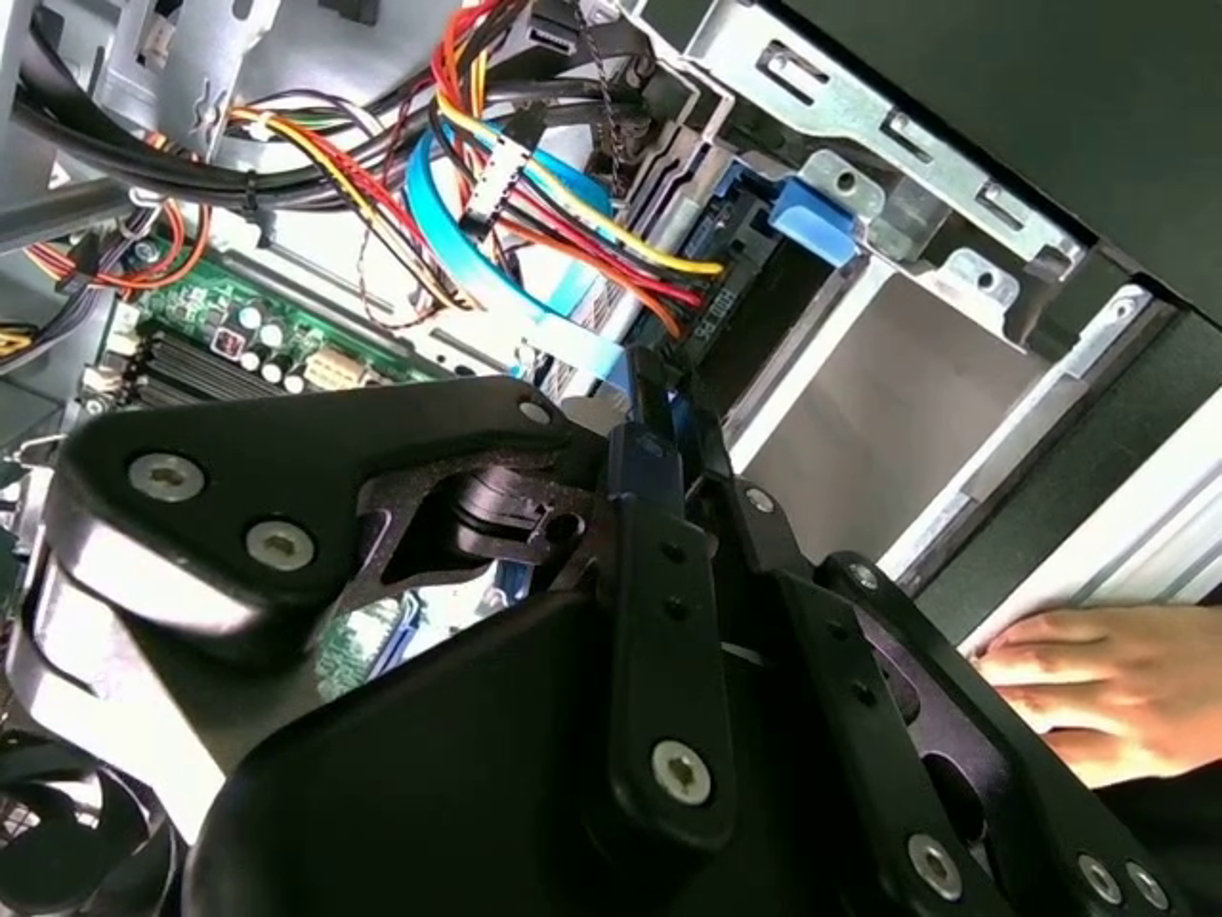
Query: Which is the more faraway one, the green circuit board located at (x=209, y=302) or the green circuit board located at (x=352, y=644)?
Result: the green circuit board located at (x=352, y=644)
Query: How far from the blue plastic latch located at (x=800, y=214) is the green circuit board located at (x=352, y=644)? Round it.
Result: around 31 cm
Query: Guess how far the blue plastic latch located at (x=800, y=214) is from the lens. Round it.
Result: around 14 cm
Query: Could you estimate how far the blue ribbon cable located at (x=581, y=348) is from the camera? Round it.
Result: around 16 cm
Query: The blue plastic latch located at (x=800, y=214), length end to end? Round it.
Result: around 2 cm
